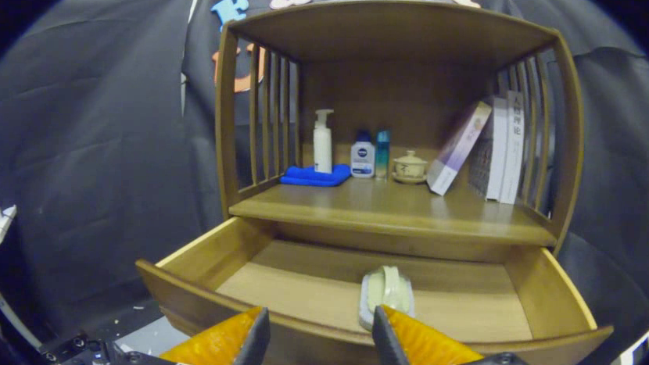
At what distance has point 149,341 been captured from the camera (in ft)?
2.203

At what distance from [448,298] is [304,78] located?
695 mm

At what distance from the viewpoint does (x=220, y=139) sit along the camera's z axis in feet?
1.234

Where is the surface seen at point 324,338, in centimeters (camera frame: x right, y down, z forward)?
(-0.1, 12.9, 14.9)

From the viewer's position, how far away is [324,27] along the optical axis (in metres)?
0.390

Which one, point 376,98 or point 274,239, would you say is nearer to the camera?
point 274,239

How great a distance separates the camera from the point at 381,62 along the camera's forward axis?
0.595 metres

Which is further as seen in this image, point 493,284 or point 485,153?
point 485,153

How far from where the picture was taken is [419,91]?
23.16 inches

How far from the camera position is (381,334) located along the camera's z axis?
0.104 m

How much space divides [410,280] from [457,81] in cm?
56.9

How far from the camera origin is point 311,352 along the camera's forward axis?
160 mm

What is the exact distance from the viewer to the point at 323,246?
0.494 m

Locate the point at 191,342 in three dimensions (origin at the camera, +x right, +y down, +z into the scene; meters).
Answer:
(-0.063, 0.082, 0.080)

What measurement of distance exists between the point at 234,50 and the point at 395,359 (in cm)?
48.9

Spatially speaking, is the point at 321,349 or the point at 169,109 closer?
the point at 321,349

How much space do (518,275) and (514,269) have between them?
0.093 feet
